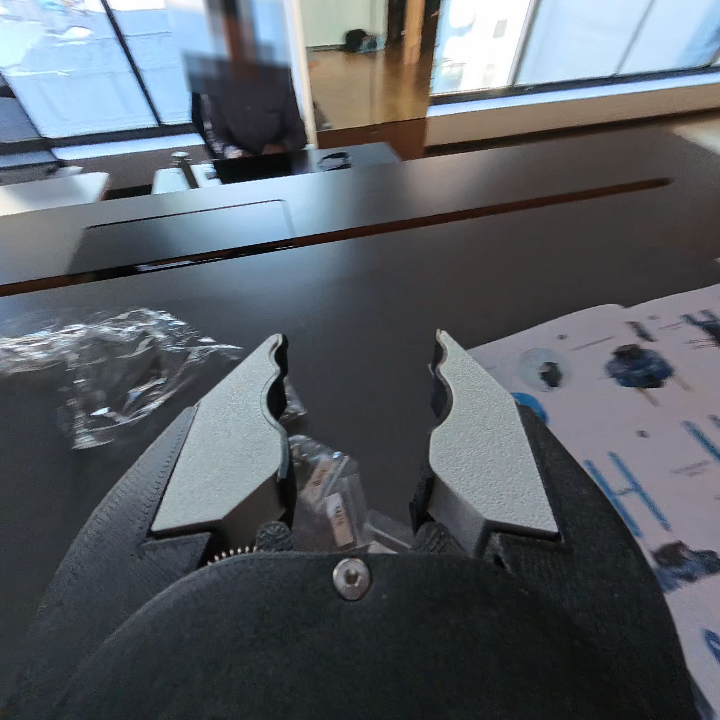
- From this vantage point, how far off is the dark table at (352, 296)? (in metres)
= 0.321
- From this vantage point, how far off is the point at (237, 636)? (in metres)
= 0.044
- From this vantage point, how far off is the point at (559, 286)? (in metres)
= 0.321
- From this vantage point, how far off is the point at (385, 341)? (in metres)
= 0.285
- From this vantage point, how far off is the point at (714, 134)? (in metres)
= 3.288
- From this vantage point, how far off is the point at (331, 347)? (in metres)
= 0.282
